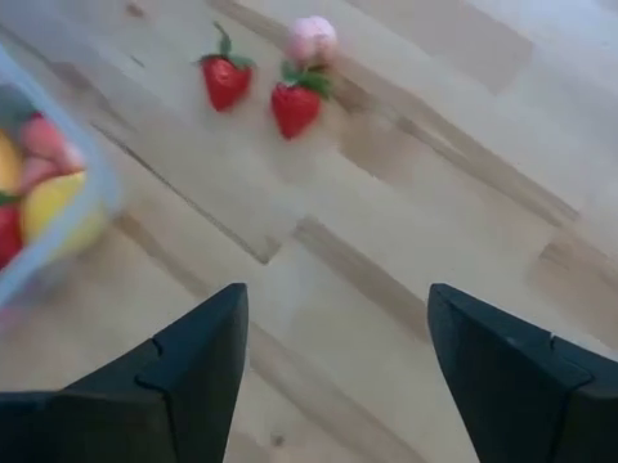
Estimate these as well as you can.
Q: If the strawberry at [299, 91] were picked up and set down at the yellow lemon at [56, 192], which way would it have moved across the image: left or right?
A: left
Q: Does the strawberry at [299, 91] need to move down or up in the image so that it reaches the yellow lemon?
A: down
